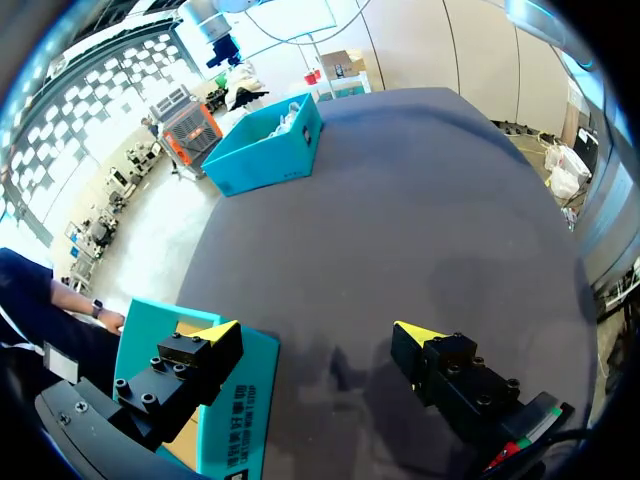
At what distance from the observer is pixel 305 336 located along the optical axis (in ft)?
1.024

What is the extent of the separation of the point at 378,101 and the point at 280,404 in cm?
103.3

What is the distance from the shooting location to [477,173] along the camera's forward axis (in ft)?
1.210

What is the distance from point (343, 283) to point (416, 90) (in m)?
0.984

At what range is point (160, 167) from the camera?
5.171 meters

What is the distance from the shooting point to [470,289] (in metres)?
0.260

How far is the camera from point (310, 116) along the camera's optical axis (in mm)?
593

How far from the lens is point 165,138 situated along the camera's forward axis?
85.43 inches

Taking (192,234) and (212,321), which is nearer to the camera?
(212,321)

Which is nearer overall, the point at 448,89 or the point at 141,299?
the point at 141,299

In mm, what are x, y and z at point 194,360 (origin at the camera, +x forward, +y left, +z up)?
(61, 46, -43)

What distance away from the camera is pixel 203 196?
256.1 centimetres

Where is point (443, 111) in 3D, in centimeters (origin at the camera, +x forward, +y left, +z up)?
(55.6, -45.8, 48.7)

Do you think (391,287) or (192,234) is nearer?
(391,287)

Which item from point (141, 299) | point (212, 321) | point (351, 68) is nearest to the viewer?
point (212, 321)

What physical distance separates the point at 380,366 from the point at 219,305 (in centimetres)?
33.4

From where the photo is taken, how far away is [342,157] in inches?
21.47

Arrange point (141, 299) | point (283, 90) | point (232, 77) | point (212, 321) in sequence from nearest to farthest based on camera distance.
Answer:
1. point (212, 321)
2. point (141, 299)
3. point (232, 77)
4. point (283, 90)

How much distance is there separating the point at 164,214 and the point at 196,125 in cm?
155.6

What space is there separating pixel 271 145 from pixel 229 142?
296 millimetres

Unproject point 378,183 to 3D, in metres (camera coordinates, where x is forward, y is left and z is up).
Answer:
(0.446, -0.135, 0.138)

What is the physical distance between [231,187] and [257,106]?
263.2 cm

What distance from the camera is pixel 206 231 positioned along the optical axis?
569 millimetres
